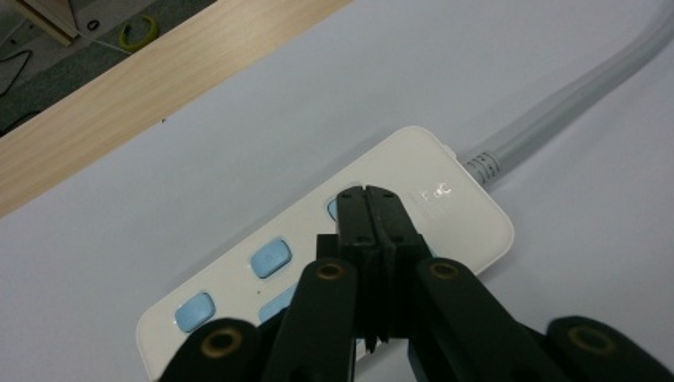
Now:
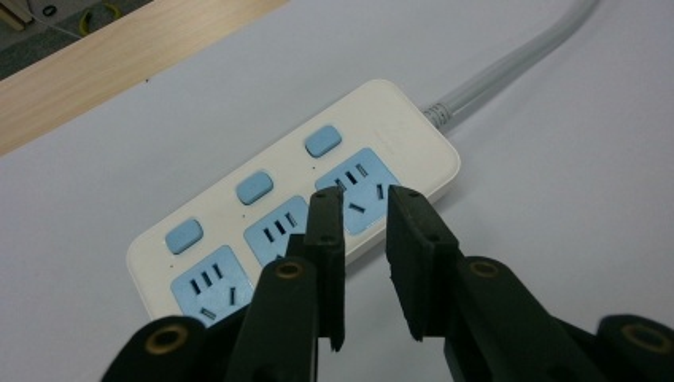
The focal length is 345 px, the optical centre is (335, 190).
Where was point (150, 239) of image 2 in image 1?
[160, 313]
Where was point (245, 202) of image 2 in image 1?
[260, 276]
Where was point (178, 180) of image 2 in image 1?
[194, 233]
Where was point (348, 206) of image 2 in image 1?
hidden
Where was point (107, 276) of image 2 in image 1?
[122, 338]
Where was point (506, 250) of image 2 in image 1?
hidden
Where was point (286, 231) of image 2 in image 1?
hidden
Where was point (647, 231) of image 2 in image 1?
out of view
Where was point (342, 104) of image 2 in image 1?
[370, 157]
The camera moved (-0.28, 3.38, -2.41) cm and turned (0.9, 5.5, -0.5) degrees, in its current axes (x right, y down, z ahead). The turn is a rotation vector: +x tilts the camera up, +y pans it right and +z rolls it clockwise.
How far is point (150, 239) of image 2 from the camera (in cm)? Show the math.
In image 1: (160, 313)
Lens distortion: small
Corrected for the turn = (160, 313) rotated by (-0.9, -5.5, 0.5) degrees = (114, 325)
Disparity in y = 325 - 239 = 86 px
Pixels from centre = 325 - 190 = 135 px
Depth = (focal length · move down - pixels from centre · move ahead) / disparity = (345 · 3.38 - 135 · (-2.41)) / 86 = (1166.1 - (-325.35)) / 86 = 1491.45 / 86 = 17.3 cm
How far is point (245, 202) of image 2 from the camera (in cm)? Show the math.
In image 1: (260, 276)
Lens distortion: small
Corrected for the turn = (260, 276) rotated by (-0.9, -5.5, 0.5) degrees = (223, 283)
Disparity in y = 283 - 202 = 81 px
Pixels from centre = 283 - 190 = 93 px
Depth = (focal length · move down - pixels from centre · move ahead) / disparity = (345 · 3.38 - 93 · (-2.41)) / 81 = (1166.1 - (-224.13)) / 81 = 1390.23 / 81 = 17.2 cm
